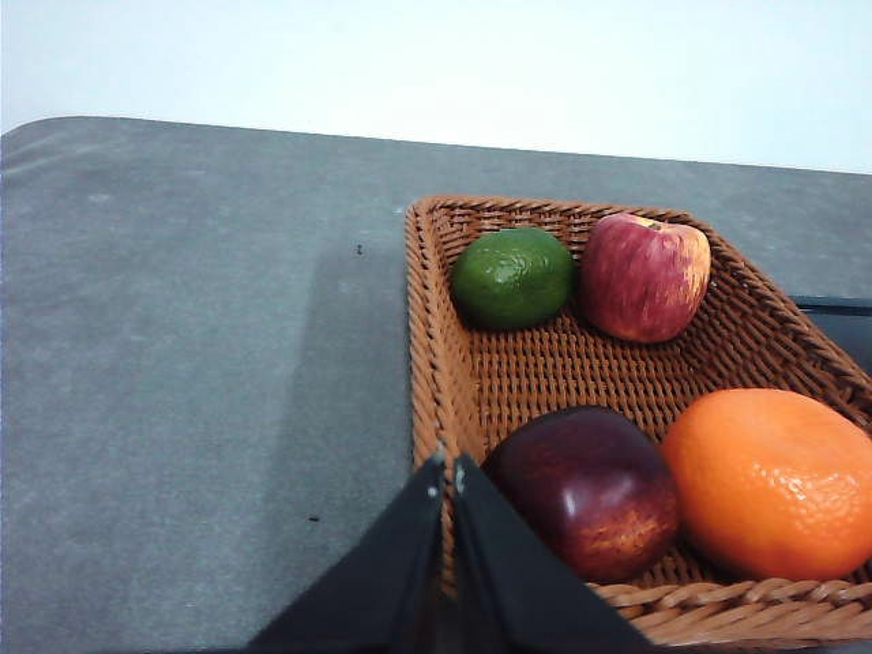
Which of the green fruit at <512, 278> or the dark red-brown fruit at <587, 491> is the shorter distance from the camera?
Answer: the dark red-brown fruit
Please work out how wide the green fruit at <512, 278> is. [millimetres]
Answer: Just about 70 millimetres.
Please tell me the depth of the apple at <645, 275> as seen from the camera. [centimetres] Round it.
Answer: About 33 centimetres.
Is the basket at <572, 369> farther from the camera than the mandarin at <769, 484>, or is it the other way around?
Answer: Farther: the basket
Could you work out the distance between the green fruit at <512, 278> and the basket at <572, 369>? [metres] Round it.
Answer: They're about 0.06 metres apart.
